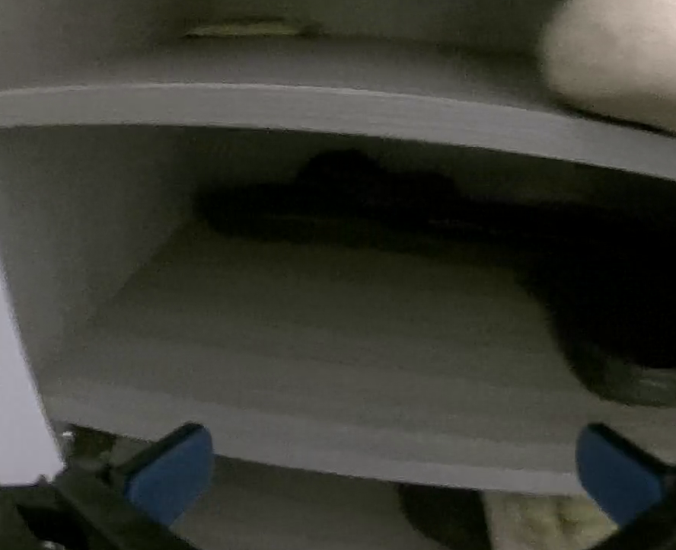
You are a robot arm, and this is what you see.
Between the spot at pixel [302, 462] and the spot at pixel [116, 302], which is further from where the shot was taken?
spot at pixel [116, 302]
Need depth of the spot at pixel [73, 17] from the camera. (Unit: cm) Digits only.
30.8
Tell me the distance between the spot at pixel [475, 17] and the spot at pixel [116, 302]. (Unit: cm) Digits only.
40.3
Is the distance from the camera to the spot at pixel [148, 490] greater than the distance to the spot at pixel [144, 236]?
Nope
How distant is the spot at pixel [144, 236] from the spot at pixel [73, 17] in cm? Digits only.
20.8
